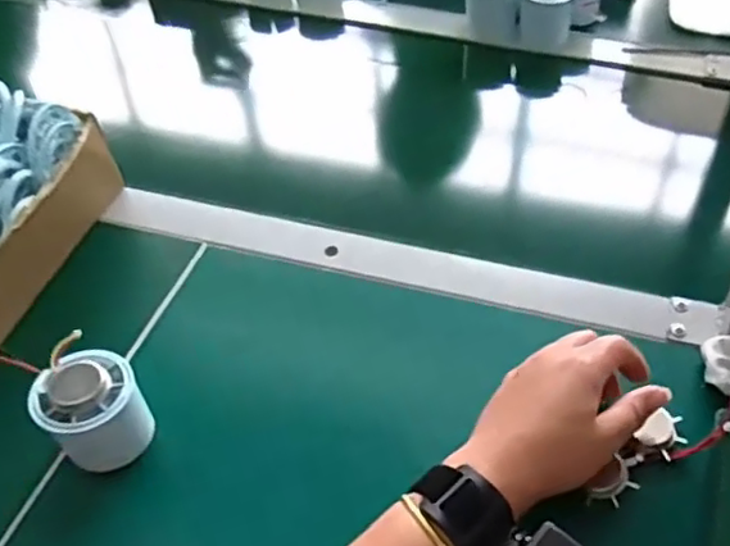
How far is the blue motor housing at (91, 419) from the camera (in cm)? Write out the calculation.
Endpoints: (64, 355), (116, 471)
Physical span ≈ 7.5 cm
Span in pixels = sqrt((116 - 64)^2 + (471 - 355)^2) = 127 px
Focal length ≈ 750 px
Depth = focal length * physical span / span in pixels = 750 * 7.5 / 127 = 44.3 cm
